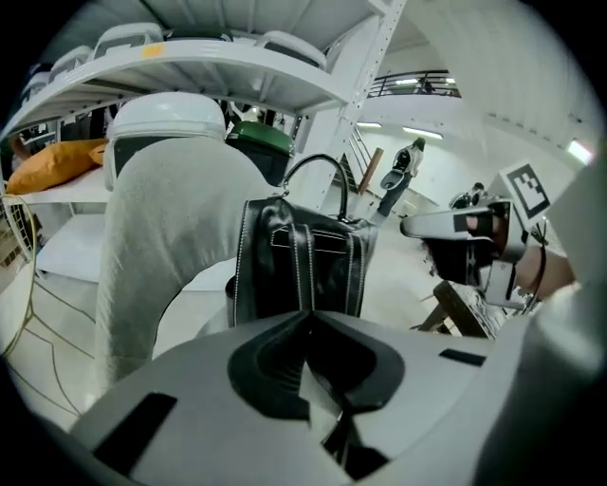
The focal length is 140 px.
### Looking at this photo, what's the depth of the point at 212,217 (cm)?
27.1

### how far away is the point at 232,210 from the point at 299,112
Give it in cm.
81.5

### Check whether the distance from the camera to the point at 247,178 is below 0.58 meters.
yes

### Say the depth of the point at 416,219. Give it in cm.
15.6

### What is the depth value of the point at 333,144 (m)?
0.406

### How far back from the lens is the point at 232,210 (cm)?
30.1

